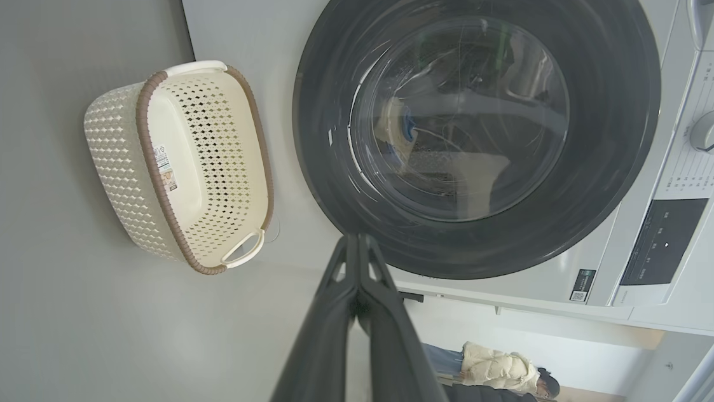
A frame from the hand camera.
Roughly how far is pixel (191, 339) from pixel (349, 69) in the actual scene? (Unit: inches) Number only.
23.4

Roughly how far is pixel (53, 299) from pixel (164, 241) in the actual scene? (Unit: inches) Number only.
6.8

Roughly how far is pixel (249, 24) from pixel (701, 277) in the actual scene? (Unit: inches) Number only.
32.2

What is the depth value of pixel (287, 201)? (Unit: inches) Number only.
22.5

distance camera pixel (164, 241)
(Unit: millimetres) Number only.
365

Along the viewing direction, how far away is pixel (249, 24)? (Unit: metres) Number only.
0.461

